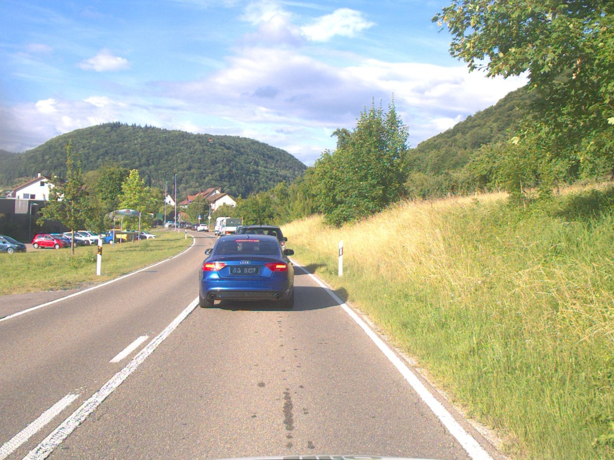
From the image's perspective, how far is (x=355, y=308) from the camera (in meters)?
12.1

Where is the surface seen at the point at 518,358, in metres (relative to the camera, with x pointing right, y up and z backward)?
(2.11, -1.22, -6.23)

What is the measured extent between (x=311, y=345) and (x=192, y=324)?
2437 millimetres

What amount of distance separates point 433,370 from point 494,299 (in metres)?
4.19

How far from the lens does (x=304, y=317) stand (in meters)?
10.9

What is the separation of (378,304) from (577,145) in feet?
15.1

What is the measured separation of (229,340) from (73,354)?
205 cm

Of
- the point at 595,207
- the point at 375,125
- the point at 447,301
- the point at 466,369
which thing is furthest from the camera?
the point at 375,125

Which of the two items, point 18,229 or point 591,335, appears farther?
point 18,229

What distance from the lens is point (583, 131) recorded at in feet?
37.2

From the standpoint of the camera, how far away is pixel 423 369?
7.01m

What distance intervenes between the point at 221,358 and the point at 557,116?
7.99 metres

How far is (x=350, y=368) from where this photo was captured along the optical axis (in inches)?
268

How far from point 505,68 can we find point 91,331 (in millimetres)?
7231

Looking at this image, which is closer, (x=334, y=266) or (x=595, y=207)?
(x=595, y=207)

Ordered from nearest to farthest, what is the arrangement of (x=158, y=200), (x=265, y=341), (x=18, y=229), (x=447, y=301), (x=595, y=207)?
(x=265, y=341) → (x=447, y=301) → (x=595, y=207) → (x=158, y=200) → (x=18, y=229)

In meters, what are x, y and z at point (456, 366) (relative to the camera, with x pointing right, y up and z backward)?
(1.58, -1.38, -6.60)

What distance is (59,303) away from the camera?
1246cm

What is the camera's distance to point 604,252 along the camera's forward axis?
10.9m

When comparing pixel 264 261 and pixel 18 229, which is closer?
pixel 264 261

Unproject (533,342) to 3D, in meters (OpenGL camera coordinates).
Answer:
(2.62, -1.25, -7.21)

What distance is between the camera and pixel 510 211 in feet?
64.5

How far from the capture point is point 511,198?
20712mm
